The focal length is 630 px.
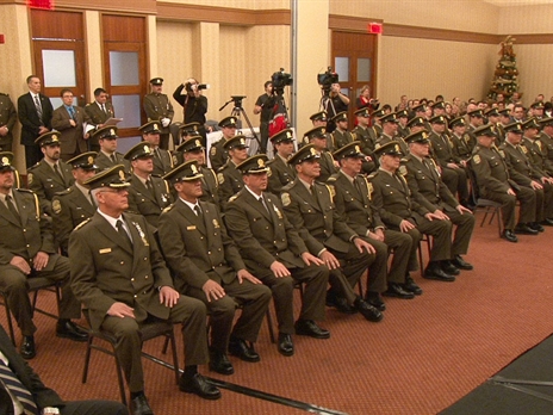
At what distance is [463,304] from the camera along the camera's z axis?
4982mm

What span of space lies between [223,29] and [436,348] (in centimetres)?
860

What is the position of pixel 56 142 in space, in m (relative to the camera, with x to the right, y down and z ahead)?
(-1.82, -0.54, 5.34)

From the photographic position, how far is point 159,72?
10.6 meters

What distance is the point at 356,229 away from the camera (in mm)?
4965

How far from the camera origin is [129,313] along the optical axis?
11.0 ft

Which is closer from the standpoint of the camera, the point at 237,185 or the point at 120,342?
the point at 120,342

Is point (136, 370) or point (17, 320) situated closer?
point (136, 370)

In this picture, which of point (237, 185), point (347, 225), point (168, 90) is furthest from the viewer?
point (168, 90)

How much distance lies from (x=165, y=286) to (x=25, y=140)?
552 cm

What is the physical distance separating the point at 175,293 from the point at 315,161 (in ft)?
5.54

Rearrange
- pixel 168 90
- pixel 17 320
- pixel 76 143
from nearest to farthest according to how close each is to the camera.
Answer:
1. pixel 17 320
2. pixel 76 143
3. pixel 168 90

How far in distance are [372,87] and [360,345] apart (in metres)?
10.7

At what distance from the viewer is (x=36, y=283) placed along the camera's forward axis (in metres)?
4.10

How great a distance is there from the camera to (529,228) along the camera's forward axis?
7223 millimetres

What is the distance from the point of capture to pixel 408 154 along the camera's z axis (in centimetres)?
635

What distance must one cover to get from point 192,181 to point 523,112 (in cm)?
951

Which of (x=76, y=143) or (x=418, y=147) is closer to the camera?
(x=418, y=147)

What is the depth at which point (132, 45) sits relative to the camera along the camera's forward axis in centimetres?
974

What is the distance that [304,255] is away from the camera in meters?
4.35

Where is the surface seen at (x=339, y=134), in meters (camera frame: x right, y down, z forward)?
(0.80, -0.93, 7.95)

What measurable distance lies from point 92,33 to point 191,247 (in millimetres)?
6234

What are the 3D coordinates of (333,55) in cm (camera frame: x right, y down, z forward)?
(117, -313, 1292)
